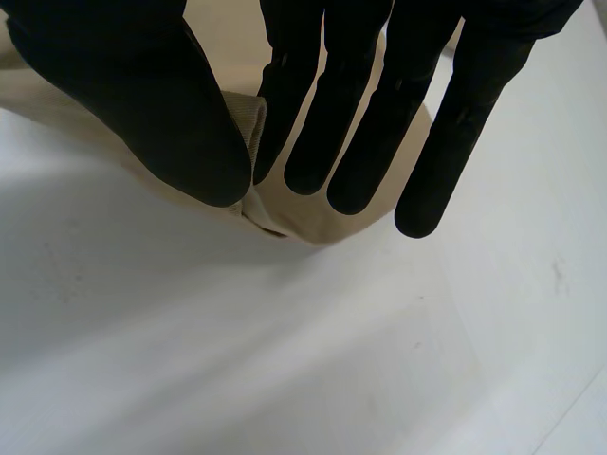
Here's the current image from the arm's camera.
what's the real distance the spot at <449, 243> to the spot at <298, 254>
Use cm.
About 14.3 centimeters apart.

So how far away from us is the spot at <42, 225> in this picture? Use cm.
Somewhere near 17.9 centimeters.

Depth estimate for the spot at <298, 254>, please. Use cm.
Roughly 24.0 centimeters from the viewpoint.

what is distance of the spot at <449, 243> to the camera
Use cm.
About 31.0 centimeters.

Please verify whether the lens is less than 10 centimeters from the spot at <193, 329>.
no

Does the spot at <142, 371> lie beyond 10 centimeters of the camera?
yes

